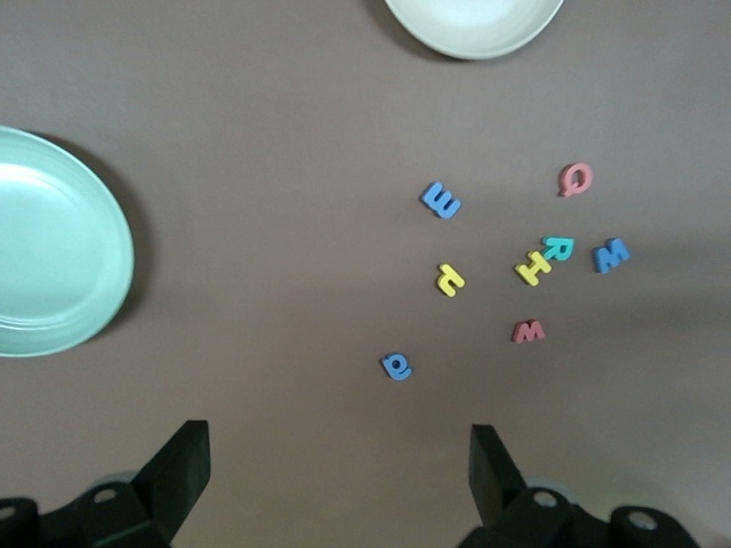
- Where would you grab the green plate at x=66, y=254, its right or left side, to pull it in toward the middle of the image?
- right
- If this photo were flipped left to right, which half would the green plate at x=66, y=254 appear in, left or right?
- right
